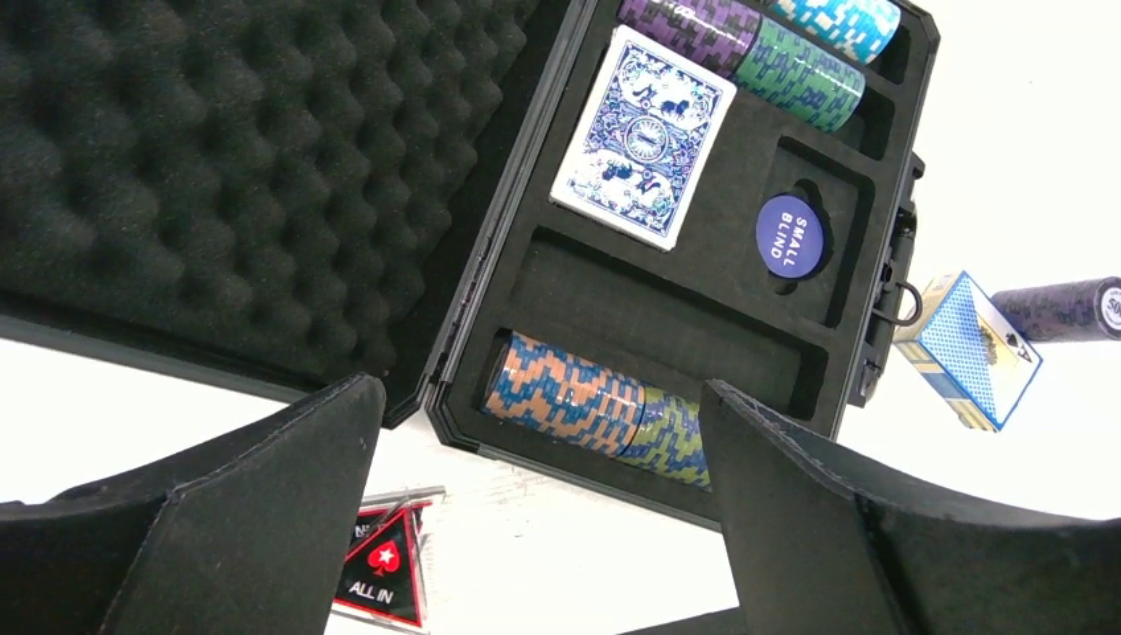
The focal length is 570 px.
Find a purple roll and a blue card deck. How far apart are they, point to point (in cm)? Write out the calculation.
Purple roll: pixel (706, 29), depth ≈ 28.7 cm
Blue card deck: pixel (660, 102), depth ≈ 27.8 cm
Gap in the image plane ≈ 4.8 cm
Depth gap = 28.7 - 27.8 = 0.9 cm
Straight-line distance = sqrt(gap in the image plane^2 + depth gap^2) = sqrt(4.8^2 + 0.9^2) = 4.9 cm
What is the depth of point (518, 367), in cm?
24.8
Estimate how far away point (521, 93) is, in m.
0.273
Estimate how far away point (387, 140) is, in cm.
23.0
